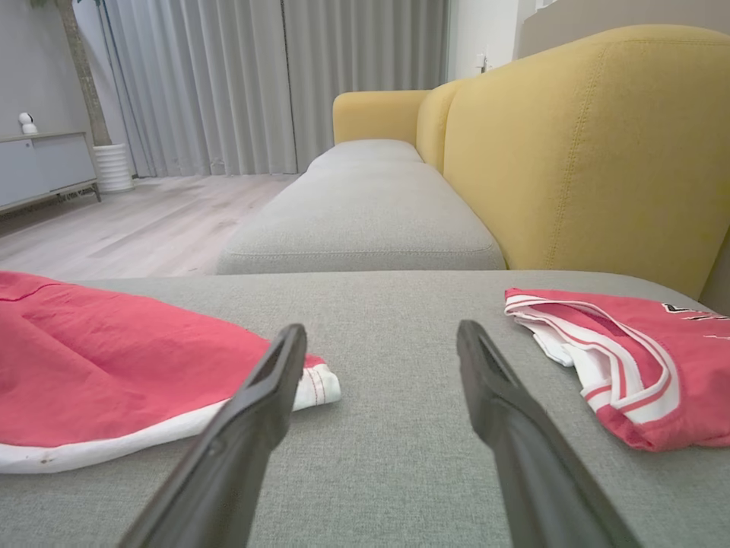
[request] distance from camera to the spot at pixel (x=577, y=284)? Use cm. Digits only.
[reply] 44.8
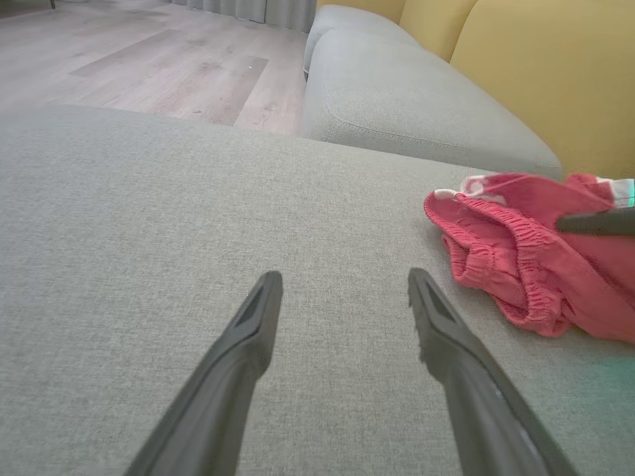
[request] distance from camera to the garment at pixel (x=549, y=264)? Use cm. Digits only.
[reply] 19.9
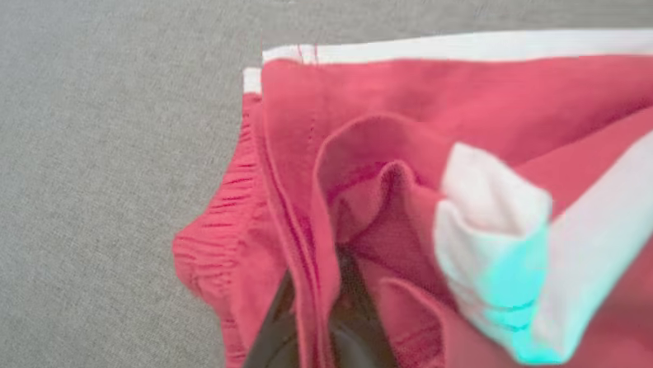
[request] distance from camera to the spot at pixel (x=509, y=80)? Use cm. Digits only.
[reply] 15.6
